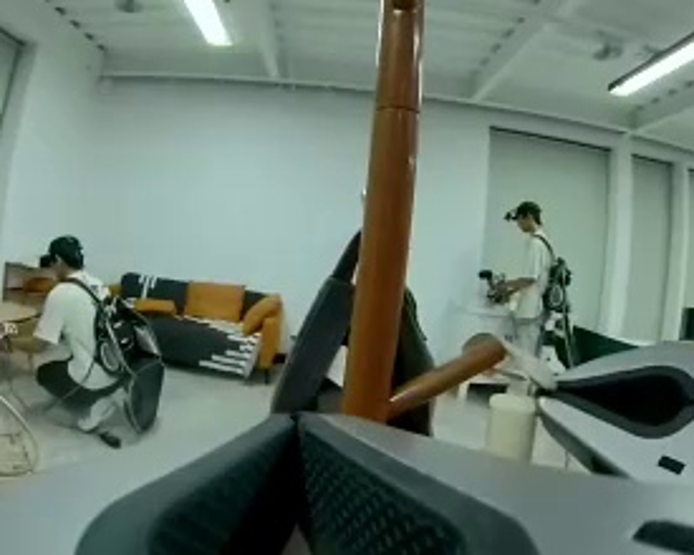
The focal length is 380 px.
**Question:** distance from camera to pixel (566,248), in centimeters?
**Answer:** Maybe 457.2 cm.

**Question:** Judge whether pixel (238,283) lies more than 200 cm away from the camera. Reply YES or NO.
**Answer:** YES

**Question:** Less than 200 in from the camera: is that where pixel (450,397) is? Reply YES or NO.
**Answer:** YES

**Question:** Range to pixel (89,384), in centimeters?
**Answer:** I'd say 216.5 cm.

